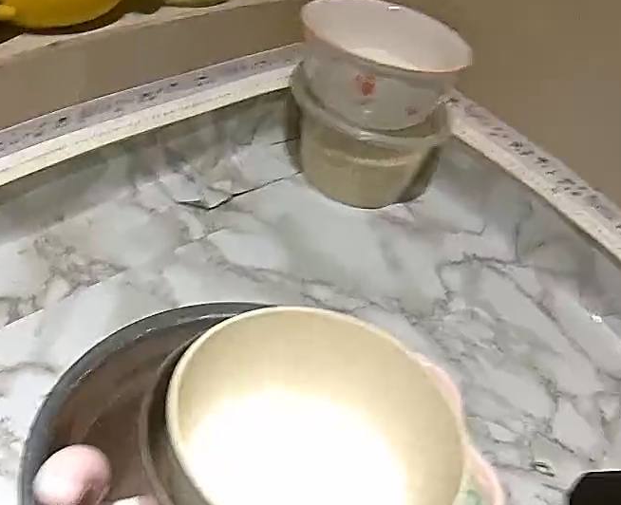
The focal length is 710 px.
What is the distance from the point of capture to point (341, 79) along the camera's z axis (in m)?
0.44

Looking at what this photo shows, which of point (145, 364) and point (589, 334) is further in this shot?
point (589, 334)

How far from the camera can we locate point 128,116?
0.44 m

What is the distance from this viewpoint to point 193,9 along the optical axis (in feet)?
1.44

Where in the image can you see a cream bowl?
(305,434)

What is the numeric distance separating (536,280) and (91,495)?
14.92 inches

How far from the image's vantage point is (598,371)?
0.45 meters

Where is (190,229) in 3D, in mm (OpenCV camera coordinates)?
(-78, -16, 460)

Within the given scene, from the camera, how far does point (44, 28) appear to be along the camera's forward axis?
1.229 ft

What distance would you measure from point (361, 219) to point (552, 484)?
0.745 feet

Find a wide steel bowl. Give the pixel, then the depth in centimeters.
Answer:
(83, 393), 28.4 centimeters

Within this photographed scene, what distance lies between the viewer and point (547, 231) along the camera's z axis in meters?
0.50

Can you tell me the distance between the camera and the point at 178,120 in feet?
1.51

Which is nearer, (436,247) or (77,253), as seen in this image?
(77,253)

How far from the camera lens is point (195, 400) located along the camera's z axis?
257 mm

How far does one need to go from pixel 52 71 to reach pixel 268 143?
0.20m

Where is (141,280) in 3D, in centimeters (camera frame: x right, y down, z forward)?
(-10.0, 1.6, 41.7)

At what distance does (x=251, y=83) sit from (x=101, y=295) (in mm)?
199
